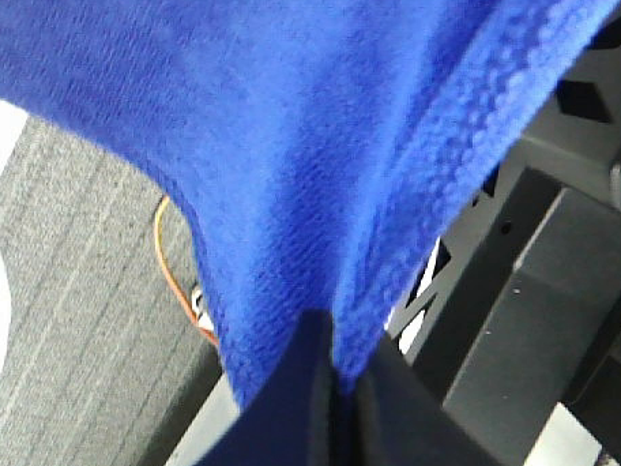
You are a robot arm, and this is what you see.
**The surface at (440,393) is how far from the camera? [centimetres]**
around 30.4 centimetres

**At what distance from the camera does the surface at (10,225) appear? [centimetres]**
around 95.1 centimetres

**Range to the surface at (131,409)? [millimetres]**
around 1133 millimetres

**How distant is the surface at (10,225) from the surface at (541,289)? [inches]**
around 32.7 inches

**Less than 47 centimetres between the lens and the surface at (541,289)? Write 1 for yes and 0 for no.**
1

